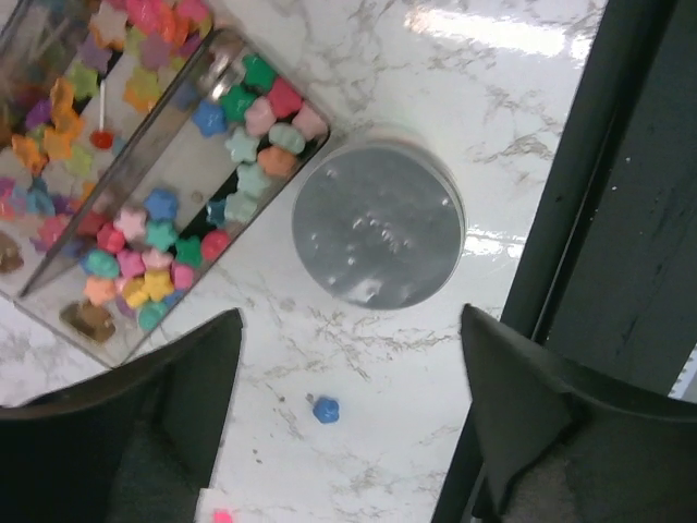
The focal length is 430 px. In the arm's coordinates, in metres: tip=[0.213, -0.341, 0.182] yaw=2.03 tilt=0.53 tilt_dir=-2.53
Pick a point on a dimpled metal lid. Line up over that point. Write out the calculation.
Dimpled metal lid: pixel (378, 215)
Going straight down, the gripper lands at: (362, 256)
Error right in the image ≈ 0.007 m
Error up in the image ≈ 0.021 m
Image right, in the arm's axes = (cos(yaw), sin(yaw)) = (cos(2.03), sin(2.03)) = (-0.443, 0.896)
Image up, in the arm's axes = (-sin(yaw), cos(yaw)) = (-0.896, -0.443)
Move = error right * image right + error up * image up = 0.007 * (-0.443, 0.896) + 0.021 * (-0.896, -0.443) = (-0.022, -0.003) m
Target = tip + move = (0.213, -0.341) + (-0.022, -0.003) = (0.191, -0.344) m
Distance to move = sqrt((-0.022)^2 + (-0.003)^2) = 0.022 m
Lined up before the move (within 0.02 m)? 0.022 >= 0.02, so no
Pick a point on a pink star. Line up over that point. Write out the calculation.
Pink star: pixel (129, 222)
Going straight down, the gripper lands at: (362, 256)
Error right in the image ≈ -0.174 m
Error up in the image ≈ -0.009 m, after correcting for the viewing angle (in raw pixels, the point is above the landing spot)
Image right, in the arm's axes = (cos(yaw), sin(yaw)) = (cos(2.03), sin(2.03)) = (-0.443, 0.896)
Image up, in the arm's axes = (-sin(yaw), cos(yaw)) = (-0.896, -0.443)
Move = error right * image right + error up * image up = -0.174 * (-0.443, 0.896) + (-0.009) * (-0.896, -0.443) = (0.085, -0.152) m
Target = tip + move = (0.213, -0.341) + (0.085, -0.152) = (0.298, -0.493) m
Distance to move = sqrt(0.085^2 + (-0.152)^2) = 0.174 m
Lined up before the move (within 0.02 m)? 0.174 >= 0.02, so no
